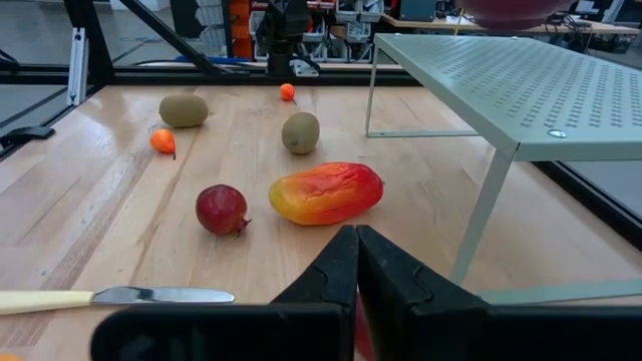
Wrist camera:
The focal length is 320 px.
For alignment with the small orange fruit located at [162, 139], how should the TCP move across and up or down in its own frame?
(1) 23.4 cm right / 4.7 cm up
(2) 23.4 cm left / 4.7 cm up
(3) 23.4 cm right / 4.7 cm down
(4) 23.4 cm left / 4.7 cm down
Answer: 4
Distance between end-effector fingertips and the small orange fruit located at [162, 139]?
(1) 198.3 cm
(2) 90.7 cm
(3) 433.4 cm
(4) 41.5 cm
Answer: 4
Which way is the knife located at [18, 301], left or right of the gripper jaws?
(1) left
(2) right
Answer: 1
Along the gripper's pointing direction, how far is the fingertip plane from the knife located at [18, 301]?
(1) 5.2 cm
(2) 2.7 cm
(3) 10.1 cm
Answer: 3
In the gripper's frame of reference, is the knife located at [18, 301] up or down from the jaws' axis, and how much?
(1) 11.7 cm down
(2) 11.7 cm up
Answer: 1
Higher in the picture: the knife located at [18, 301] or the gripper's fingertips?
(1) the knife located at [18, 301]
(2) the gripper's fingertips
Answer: 2
